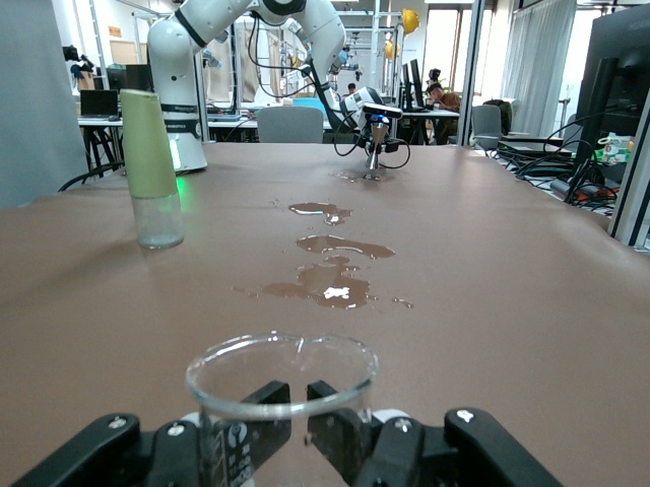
### Please tell me the depth of the surface at (445, 411) as seen from the camera.
about 320 millimeters

### So how far is the surface at (427, 170) from the surface at (189, 453)?
about 1208 millimeters

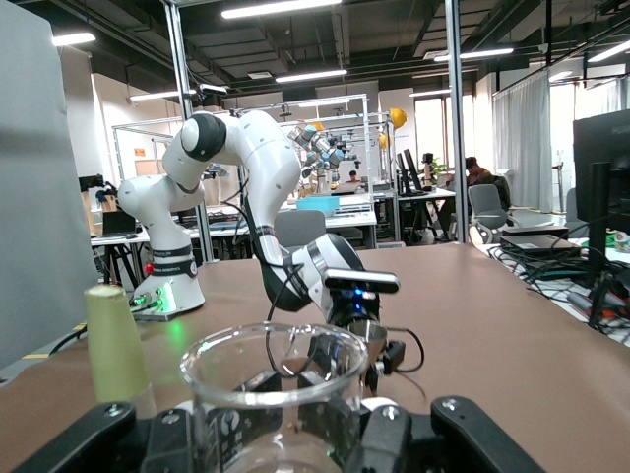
### Please tell me the depth of the surface at (279, 371) as seen from the camera.
about 147 millimeters

### So how far is the surface at (412, 425) from the surface at (279, 371)?
about 58 millimeters

